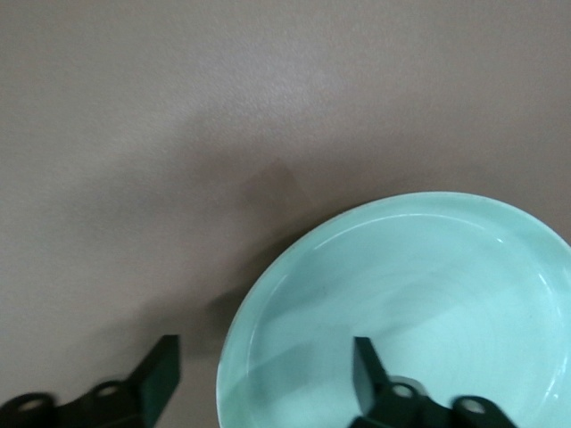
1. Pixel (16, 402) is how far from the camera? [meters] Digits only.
0.099
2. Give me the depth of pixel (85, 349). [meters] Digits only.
0.159
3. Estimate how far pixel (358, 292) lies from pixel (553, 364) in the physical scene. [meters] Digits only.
0.113
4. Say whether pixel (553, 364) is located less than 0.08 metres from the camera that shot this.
No
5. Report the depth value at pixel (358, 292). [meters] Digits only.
0.160
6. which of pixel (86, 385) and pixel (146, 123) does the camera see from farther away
pixel (86, 385)
